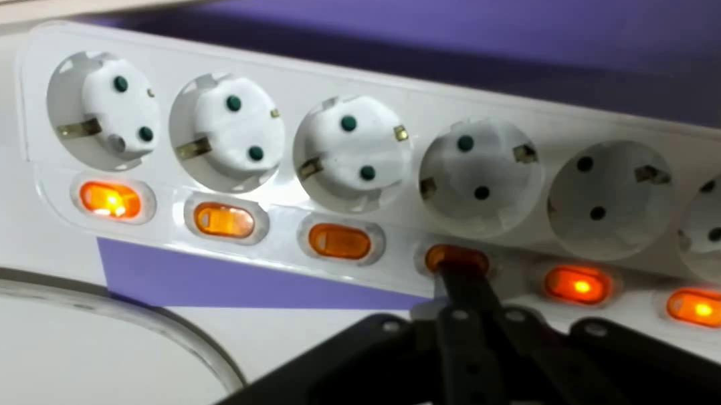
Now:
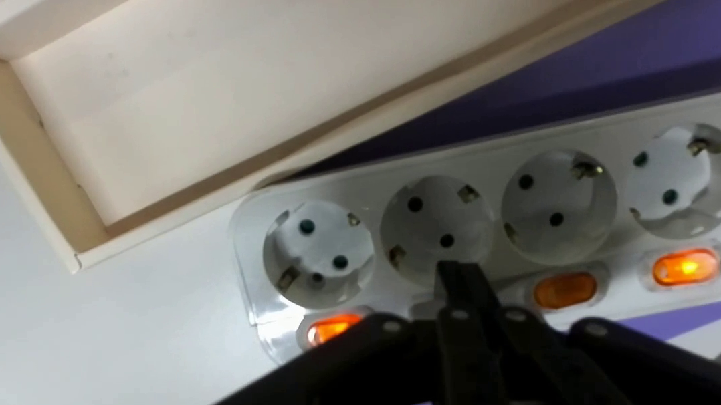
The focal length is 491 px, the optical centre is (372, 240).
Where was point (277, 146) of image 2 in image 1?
out of view
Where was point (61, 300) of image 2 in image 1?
out of view
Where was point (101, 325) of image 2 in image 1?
out of view
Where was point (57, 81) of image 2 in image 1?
out of view
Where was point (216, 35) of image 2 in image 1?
out of view
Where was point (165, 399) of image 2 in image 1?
out of view
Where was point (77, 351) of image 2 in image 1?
out of view
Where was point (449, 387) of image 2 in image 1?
on the gripper
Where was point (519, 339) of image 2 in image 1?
on the gripper
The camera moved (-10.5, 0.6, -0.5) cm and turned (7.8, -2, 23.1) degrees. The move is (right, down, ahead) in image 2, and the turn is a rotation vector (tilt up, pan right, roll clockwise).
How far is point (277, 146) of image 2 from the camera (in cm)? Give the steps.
In image 1: out of view, so can't triangulate
Estimated depth ≈ 20.0 cm
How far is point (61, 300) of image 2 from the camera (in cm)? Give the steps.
In image 1: out of view, so can't triangulate
Estimated depth ≈ 21.7 cm
